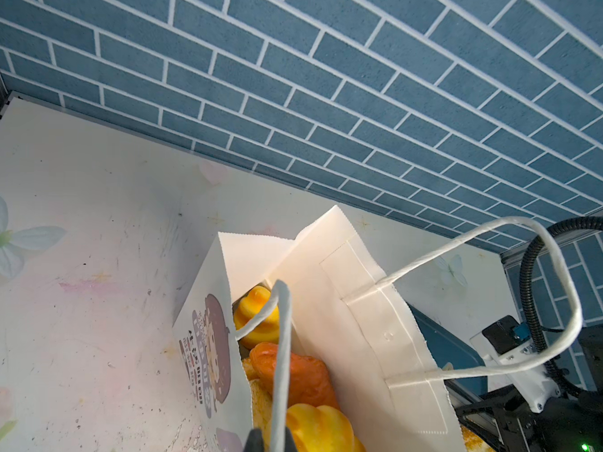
Prompt: From the camera's point of view, is the spot at pixel (556, 2) more than 30 cm away? Answer yes or no.
Response: Yes.

Prompt: Report the depth value at the spot at pixel (151, 200). (in cm) Just the number.
Response: 48.1

Prompt: The spot at pixel (434, 215) or the spot at pixel (201, 312), which one's closer?
Response: spot at pixel (201, 312)

Prompt: What is the Euclidean distance between the spot at pixel (305, 376) and the spot at pixel (24, 245) in cm? Just the number.
Response: 39.9

Prompt: Tell me: the spot at pixel (183, 424) or the spot at pixel (305, 376), which is nearer the camera?
Response: spot at pixel (305, 376)

